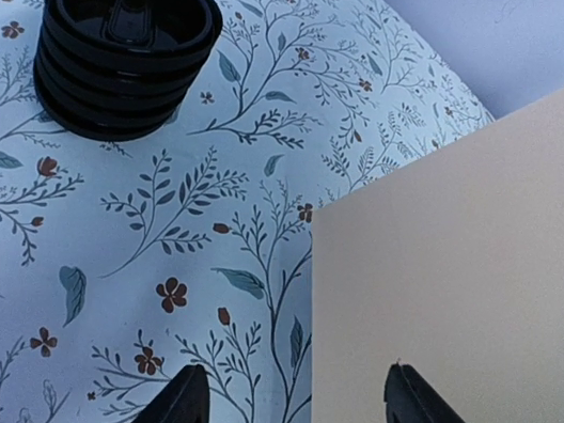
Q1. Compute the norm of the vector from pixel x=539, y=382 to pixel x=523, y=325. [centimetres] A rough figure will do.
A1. roughly 2 cm

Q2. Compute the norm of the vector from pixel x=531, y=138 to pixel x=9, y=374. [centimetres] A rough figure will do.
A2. roughly 24 cm

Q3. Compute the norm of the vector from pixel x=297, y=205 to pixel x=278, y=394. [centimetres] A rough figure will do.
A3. roughly 12 cm

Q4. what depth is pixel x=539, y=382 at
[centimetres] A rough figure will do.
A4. roughly 8 cm

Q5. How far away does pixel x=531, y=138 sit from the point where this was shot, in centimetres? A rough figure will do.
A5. roughly 12 cm

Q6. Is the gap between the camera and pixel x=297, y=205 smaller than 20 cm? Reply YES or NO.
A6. NO

